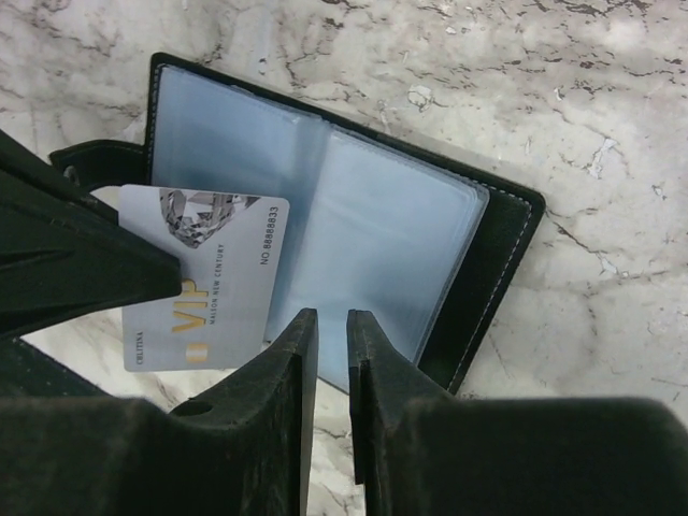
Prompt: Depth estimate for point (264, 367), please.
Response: 0.095m

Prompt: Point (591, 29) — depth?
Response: 0.128m

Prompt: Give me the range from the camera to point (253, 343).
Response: 0.193m

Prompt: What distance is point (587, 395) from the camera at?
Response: 0.160m

